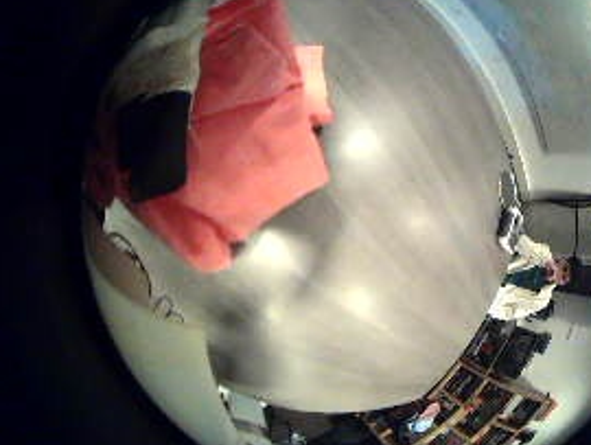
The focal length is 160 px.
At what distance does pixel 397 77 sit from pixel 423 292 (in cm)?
45.8

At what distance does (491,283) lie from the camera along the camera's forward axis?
278mm

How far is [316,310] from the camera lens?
24.8cm

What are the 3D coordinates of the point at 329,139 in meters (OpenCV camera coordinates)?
(0.041, -0.120, 0.220)

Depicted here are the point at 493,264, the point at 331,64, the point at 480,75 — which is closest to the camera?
the point at 331,64

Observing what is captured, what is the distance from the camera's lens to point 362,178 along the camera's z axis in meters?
0.23

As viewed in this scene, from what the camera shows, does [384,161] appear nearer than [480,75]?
Yes

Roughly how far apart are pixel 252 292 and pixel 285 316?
0.06 meters

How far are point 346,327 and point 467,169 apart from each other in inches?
17.76

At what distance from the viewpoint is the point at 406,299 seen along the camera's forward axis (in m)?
0.25

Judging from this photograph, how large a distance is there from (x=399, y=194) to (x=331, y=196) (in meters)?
0.12

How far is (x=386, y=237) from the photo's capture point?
0.784 ft

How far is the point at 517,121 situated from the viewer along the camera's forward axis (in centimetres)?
31.8

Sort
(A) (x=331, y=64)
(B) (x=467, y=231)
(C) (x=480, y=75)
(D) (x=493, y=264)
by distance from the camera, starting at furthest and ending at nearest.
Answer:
(C) (x=480, y=75), (D) (x=493, y=264), (B) (x=467, y=231), (A) (x=331, y=64)

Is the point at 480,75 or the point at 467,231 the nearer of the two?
the point at 467,231

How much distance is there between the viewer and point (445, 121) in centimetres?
21.6

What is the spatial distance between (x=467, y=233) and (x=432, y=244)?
0.14 meters

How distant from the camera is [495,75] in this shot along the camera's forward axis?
279 millimetres

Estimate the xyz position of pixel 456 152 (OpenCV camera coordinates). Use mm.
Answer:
(348, -162, 224)

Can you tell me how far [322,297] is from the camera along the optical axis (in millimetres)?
246

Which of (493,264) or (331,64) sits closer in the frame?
(331,64)

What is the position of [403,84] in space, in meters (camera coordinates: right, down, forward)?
(0.182, -0.280, 0.207)

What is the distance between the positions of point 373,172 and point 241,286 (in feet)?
0.84
